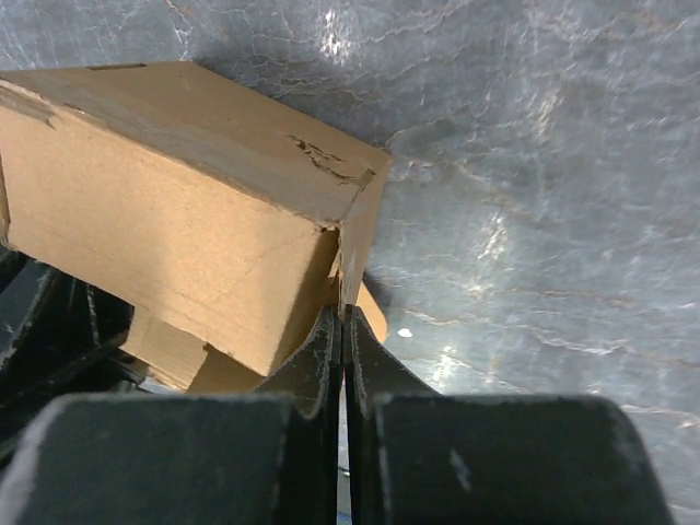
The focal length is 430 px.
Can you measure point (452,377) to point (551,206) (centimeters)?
12.0cm.
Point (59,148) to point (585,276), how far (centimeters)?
21.9cm.
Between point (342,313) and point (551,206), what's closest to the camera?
Point (342,313).
